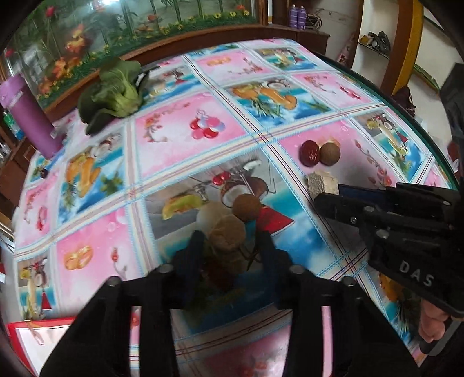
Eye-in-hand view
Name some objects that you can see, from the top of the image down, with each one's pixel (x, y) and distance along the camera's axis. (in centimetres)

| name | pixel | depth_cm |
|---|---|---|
| green leafy vegetable | [116, 94] | 19.2 |
| brown round nut | [330, 152] | 14.7 |
| brown round nut | [309, 152] | 15.1 |
| brown round nut | [247, 207] | 12.4 |
| beige round nut | [208, 215] | 14.2 |
| brown round nut | [229, 232] | 12.0 |

